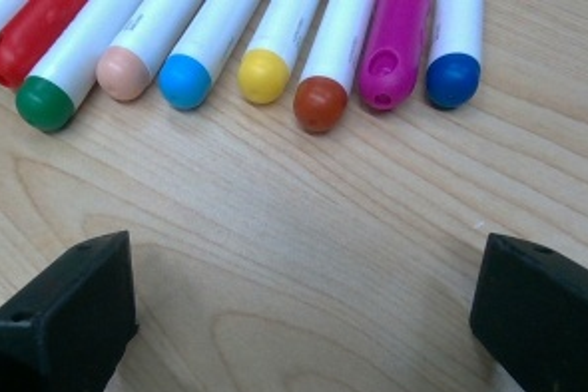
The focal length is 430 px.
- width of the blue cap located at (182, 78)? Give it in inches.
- 0.6 in.
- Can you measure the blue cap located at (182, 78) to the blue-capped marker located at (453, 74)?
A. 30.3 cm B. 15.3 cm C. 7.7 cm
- C.
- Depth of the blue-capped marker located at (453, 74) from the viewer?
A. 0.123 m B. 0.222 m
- A.
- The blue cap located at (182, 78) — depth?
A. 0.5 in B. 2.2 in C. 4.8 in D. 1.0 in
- C.
